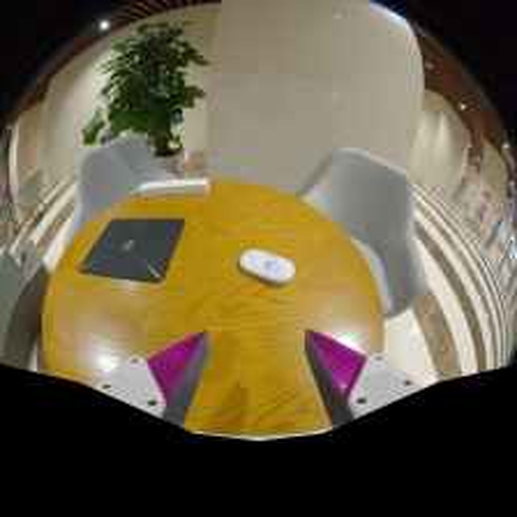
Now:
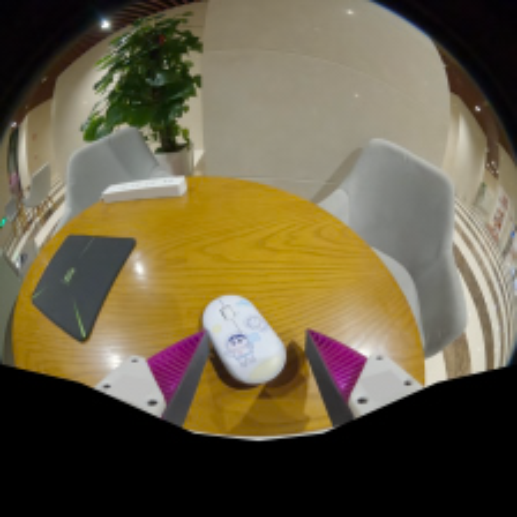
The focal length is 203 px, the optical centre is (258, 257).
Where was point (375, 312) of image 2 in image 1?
[337, 255]
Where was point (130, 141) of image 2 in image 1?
[137, 146]
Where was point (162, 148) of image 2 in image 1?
[158, 153]
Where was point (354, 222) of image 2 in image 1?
[329, 214]
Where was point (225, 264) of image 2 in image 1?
[250, 231]
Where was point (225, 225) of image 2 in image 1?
[244, 211]
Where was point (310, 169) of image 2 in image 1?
[291, 173]
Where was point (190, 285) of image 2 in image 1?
[232, 242]
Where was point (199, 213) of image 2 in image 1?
[225, 204]
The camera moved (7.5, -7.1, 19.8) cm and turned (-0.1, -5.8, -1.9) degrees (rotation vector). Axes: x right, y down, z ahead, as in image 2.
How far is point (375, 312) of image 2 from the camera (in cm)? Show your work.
Match in image 1: (337, 255)
Lens distortion: too large to triangulate
Estimated depth ≈ 22.5 cm
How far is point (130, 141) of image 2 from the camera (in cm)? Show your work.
Match in image 1: (137, 146)
Lens distortion: too large to triangulate
Estimated depth ≈ 76.4 cm
